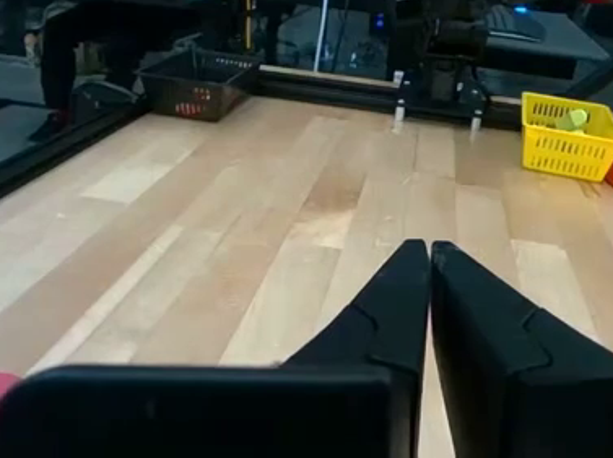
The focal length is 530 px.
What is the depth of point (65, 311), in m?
0.327
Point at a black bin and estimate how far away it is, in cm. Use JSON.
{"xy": [210, 95], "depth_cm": 63.4}
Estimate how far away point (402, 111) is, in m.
0.739
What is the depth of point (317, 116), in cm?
71.9
